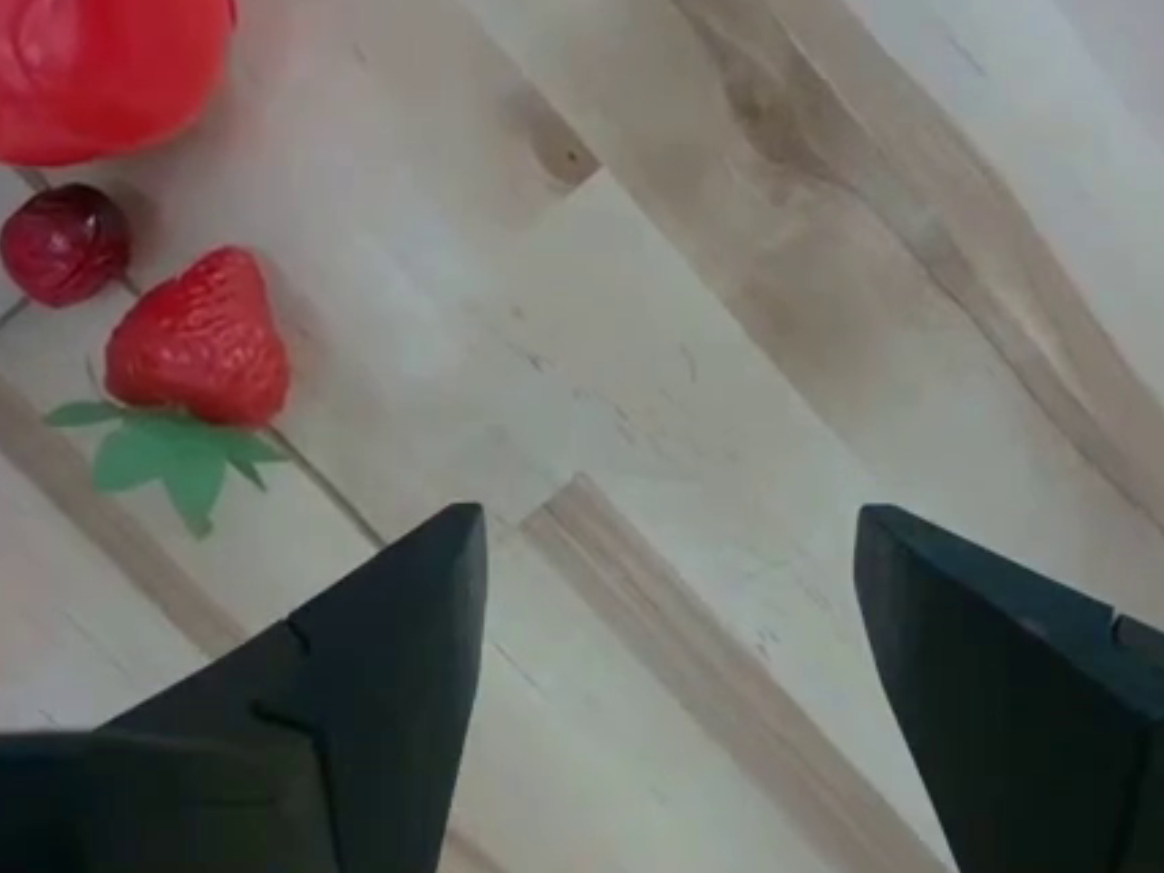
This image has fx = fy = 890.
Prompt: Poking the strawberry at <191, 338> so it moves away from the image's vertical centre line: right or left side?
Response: right

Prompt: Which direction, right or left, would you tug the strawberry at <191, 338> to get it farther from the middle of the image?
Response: left

